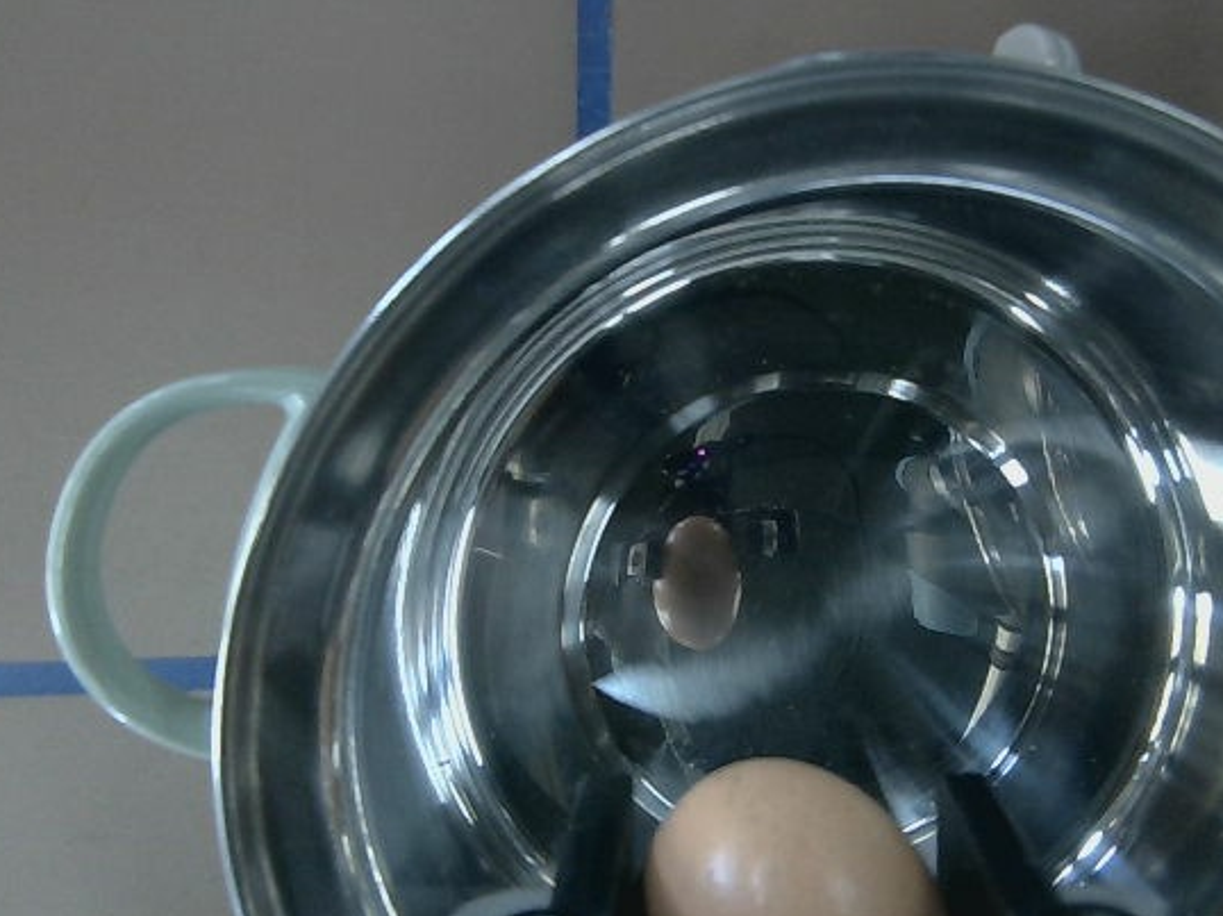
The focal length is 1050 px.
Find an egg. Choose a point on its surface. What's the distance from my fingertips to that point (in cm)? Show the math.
Where the fingertips would meet: pixel (783, 835), depth ~ 16.0 cm
Egg: pixel (789, 892), depth ~ 12.7 cm
Forward = object depth - fingertip depth = 12.7 - 16.0 = -3.3 cm
Right of the fingertips ~ -0.2 cm
Down from the fingertips ~ -0.5 cm
Total distance = sqrt(forward**2 + right**2 + down**2) = sqrt((-3.3)**2 + (-0.2)**2 + (-0.5)**2) = 3.3 cm
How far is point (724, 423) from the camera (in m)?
0.283
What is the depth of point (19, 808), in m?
0.310
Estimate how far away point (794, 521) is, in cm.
29.2
